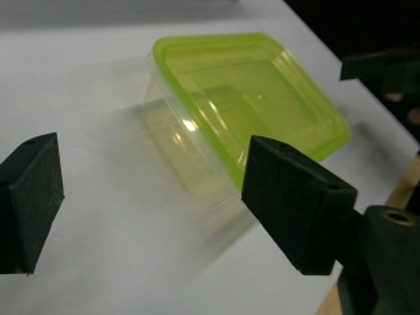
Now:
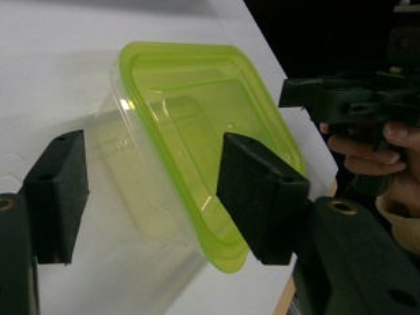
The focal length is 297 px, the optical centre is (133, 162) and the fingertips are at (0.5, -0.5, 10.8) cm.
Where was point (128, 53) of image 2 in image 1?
[159, 46]
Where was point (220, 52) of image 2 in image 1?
[248, 39]
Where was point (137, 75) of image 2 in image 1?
[170, 63]
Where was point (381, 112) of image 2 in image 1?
out of view
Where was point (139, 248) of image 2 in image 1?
[189, 206]
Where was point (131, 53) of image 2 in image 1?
[162, 45]
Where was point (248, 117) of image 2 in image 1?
[284, 94]
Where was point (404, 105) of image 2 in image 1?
out of view
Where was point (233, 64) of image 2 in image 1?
[263, 48]
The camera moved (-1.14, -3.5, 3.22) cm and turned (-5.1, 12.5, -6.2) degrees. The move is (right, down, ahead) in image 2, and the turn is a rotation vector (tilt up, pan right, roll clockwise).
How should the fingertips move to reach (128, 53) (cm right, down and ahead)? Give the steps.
In image 1: (159, 46)
Lens distortion: small
Corrected for the turn = (159, 46) rotated by (5.1, -12.5, 6.2) degrees = (108, 14)
Shift in y = 14 - 53 = -39 px
Pixels from centre = 14 - 162 = -148 px
Depth = (focal length × move down - pixels from centre × move ahead) / shift = (297 × (-3.5) - (-148) × 3.22) / (-39) = (-1039.5 - (-476.56)) / (-39) = -562.94 / (-39) = 14.4 cm
Right of the camera = (x - centre x) × depth / focal length = (128 - 133) × 14.4 / 297 = -0.2 cm
Down from the camera = (y - centre y) × depth / focal length = (53 - 162) × 14.4 / 297 = -5.3 cm
Offset = (right, down, depth) - fingertips = (-0.2, -5.3, 14.4) - (0.5, -0.5, 10.8) = (-0.7, -4.8, 3.6) cm
Between the fingers? no
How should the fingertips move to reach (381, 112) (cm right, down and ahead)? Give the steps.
In image 1: out of view, so can't triangulate
Depth ≈ 23.3 cm
Right of the camera ≈ 19.6 cm
Down from the camera ≈ -4.0 cm
Offset = (right, down, depth) - fingertips = (19.6, -4.0, 23.3) - (0.5, -0.5, 10.8) = (19.1, -3.5, 12.5) cm
Between the fingers? no
